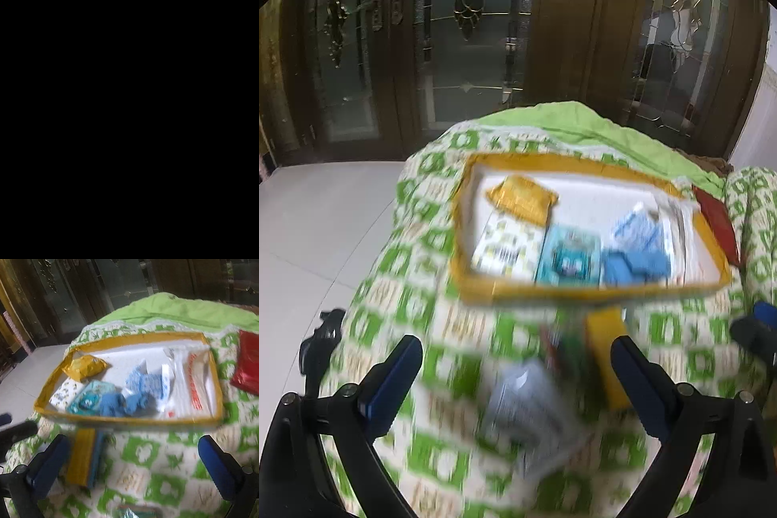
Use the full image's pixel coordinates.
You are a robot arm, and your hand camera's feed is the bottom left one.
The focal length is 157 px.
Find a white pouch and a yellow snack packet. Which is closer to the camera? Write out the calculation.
White pouch: at (190, 380), depth: about 19.9 cm
Yellow snack packet: at (84, 366), depth: about 28.1 cm
Depths: 19.9 < 28.1
Closer to the camera: white pouch
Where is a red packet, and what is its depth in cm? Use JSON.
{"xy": [254, 364], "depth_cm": 19.4}
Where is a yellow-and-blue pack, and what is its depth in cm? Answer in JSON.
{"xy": [84, 456], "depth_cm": 18.2}
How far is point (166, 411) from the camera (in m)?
0.200
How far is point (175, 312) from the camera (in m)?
0.338
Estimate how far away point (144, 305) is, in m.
0.401
